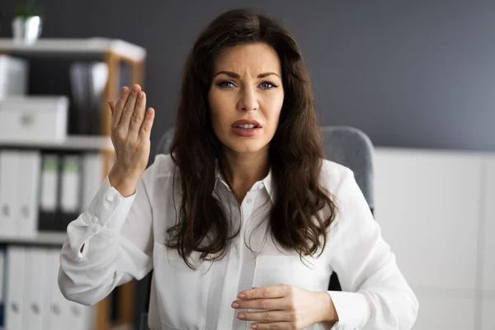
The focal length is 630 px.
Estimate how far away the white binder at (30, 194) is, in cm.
265.6
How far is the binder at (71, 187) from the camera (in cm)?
265.6
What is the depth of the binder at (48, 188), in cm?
267.0
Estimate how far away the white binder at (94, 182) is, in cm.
263.7
